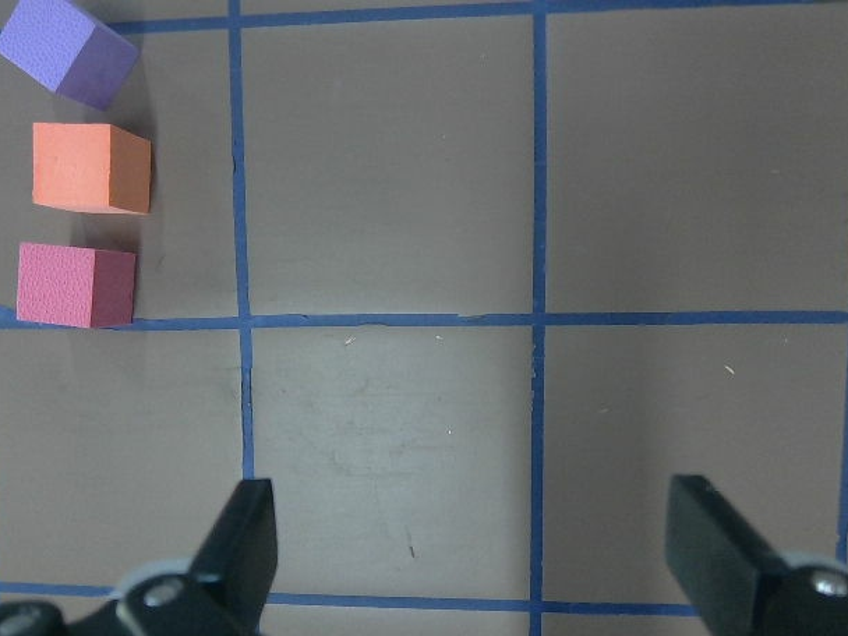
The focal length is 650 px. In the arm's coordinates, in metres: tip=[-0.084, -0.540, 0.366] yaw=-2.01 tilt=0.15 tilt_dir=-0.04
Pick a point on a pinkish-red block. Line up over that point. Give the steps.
Pinkish-red block: at (74, 286)
Where the gripper would land: (476, 350)
Gap right in the picture ≈ -0.298 m
Gap up in the picture ≈ 0.057 m
Picture right, in the arm's axes = (cos(yaw), sin(yaw)) = (cos(-2.01), sin(-2.01)) = (-0.425, -0.905)
Picture up, in the arm's axes = (-sin(yaw), cos(yaw)) = (0.905, -0.425)
Move = gap right × picture right + gap up × picture up = -0.298 × (-0.425, -0.905) + 0.057 × (0.905, -0.425) = (0.178, 0.245) m
New position = tip + move = (-0.084, -0.540) + (0.178, 0.245) = (0.094, -0.295) m
Distance to move = √(0.178² + 0.245²) = 0.303 m
Lined up already (within 0.02 m)? 0.303 ≥ 0.02, so no
